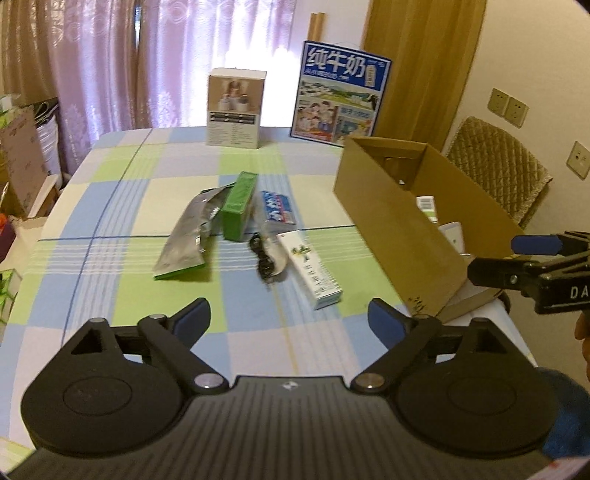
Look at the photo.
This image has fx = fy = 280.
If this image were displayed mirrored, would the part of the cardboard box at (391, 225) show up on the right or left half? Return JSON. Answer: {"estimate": "left"}
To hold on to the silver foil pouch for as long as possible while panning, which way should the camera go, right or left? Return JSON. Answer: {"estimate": "left"}
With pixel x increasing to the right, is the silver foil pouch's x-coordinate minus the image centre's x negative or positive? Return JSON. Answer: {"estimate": "negative"}
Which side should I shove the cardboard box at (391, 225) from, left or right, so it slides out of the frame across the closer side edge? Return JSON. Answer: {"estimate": "left"}
